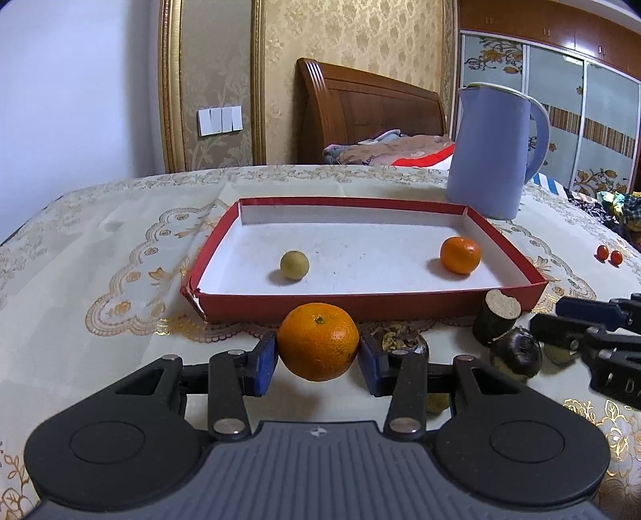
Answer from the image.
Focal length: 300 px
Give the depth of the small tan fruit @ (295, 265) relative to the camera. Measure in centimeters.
approximately 26.7 cm
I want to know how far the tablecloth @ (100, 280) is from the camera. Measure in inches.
approximately 10.4 in
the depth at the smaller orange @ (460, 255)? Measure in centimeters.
approximately 27.8 cm
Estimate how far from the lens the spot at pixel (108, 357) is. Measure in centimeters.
approximately 18.3 cm
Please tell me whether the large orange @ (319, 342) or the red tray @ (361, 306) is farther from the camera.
the red tray
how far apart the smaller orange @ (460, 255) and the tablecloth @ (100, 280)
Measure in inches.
approximately 14.9 in
